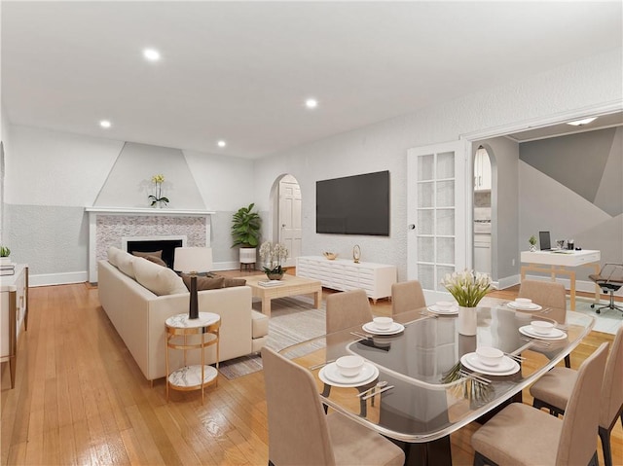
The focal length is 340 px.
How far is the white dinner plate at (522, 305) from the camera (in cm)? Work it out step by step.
Edge pixels: (506, 305), (542, 306)
Real size ≈ 23.2 cm
Size in pixels = √((542 − 506)² + (306 − 305)²) = 36 px
Distance = focal length × real size / size in pixels = 340 × 23.2 / 36 = 219.1 cm
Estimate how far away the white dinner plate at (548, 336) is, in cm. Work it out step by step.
Edge pixels: (518, 330), (566, 336)
Real size ≈ 24.3 cm
Size in pixels = √((566 − 518)² + (336 − 330)²) = 48 px
Distance = focal length × real size / size in pixels = 340 × 24.3 / 48 = 172.1 cm
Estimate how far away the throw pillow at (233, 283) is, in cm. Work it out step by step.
Edge pixels: (224, 282), (246, 282)
Real size ≈ 19.4 cm
Size in pixels = 246 − 224 = 22 px
Distance = focal length × real size / size in pixels = 340 × 19.4 / 22 = 299.8 cm
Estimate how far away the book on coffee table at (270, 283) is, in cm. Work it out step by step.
Edge pixels: (257, 283), (283, 283)
Real size ≈ 32.5 cm
Size in pixels = 283 − 257 = 26 px
Distance = focal length × real size / size in pixels = 340 × 32.5 / 26 = 425.0 cm
